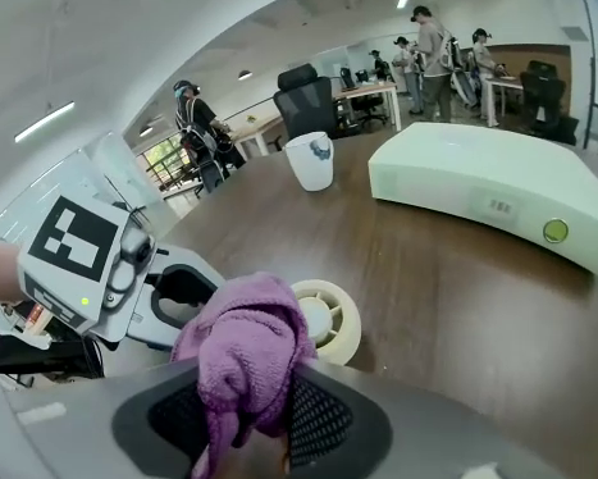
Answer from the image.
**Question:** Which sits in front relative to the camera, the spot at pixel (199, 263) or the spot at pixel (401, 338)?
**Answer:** The spot at pixel (401, 338).

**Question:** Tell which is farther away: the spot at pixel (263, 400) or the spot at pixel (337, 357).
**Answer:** The spot at pixel (337, 357).

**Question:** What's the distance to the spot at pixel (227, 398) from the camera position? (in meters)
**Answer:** About 0.067 m.

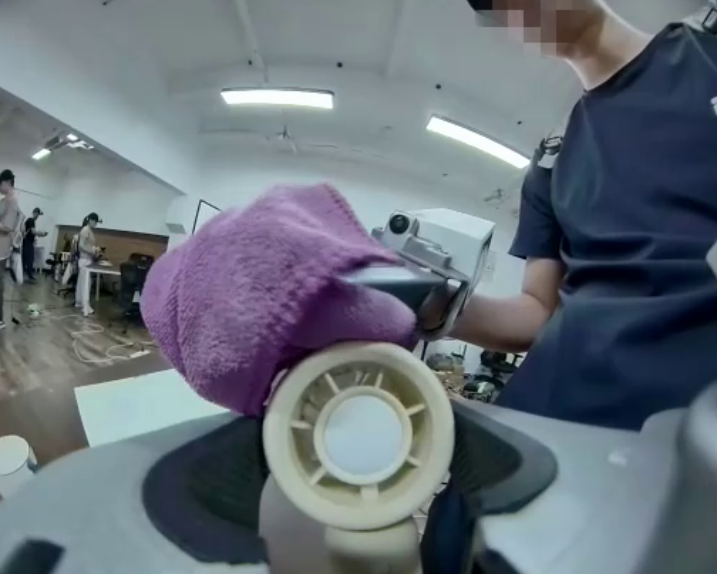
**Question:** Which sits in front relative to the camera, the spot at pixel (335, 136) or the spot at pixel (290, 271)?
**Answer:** The spot at pixel (290, 271).

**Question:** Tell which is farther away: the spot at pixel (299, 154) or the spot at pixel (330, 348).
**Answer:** The spot at pixel (299, 154).

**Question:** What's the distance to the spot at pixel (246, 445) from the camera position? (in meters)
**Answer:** About 0.057 m.

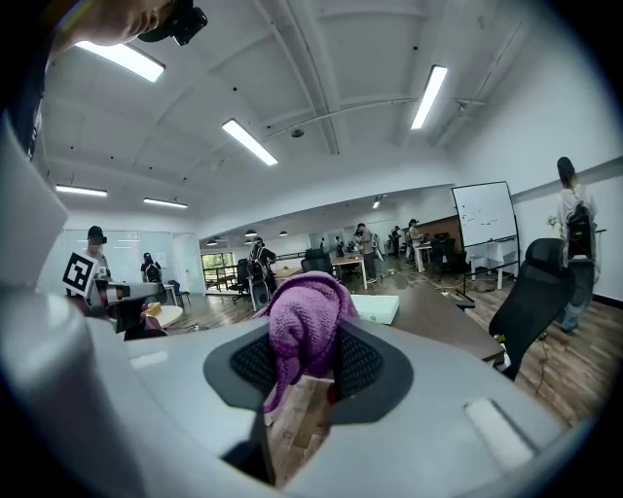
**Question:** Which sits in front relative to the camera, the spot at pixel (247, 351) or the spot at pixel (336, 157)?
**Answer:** The spot at pixel (247, 351).

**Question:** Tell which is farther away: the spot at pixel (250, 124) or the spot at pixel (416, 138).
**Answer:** The spot at pixel (416, 138).

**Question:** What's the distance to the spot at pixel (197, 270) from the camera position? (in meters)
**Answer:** About 4.524 m.

